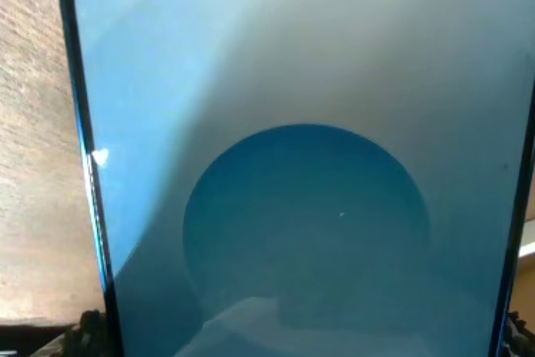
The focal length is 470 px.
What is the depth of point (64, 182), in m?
0.217
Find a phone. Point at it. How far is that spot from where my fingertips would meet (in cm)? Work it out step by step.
Where the fingertips would meet: at (311, 343), depth ≈ 9.5 cm
Phone: at (310, 70), depth ≈ 7.0 cm
Ahead = object depth - fingertip depth = 7.0 - 9.5 = -2.5 cm
Right of the fingertips ≈ 0.0 cm
Down from the fingertips ≈ -5.0 cm
Distance = sqrt(ahead^2 + right^2 + down^2) = sqrt((-2.5)^2 + 0.0^2 + (-5.0)^2) = 5.6 cm
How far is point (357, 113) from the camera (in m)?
0.073
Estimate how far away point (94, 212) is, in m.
0.078
